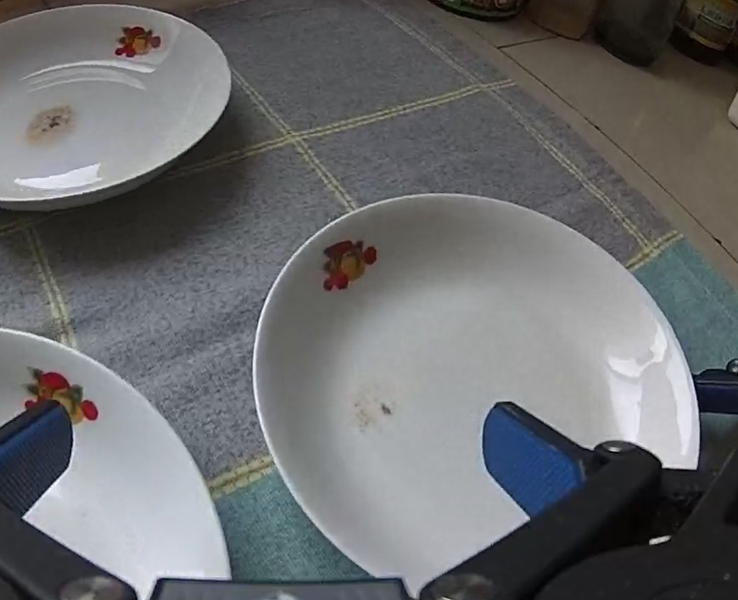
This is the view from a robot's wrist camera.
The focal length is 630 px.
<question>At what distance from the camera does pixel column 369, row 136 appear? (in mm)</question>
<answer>It's about 348 millimeters away.</answer>
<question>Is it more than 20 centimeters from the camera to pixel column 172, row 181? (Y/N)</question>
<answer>Y</answer>
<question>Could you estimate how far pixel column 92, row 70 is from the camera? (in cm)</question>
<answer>The depth is 33.3 centimeters.</answer>
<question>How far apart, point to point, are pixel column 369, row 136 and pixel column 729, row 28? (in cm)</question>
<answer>41.2 centimeters or so.</answer>
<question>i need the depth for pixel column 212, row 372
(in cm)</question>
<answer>24.1 centimeters, roughly.</answer>
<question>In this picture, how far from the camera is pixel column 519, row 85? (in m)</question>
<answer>The camera is 0.413 meters from pixel column 519, row 85.</answer>
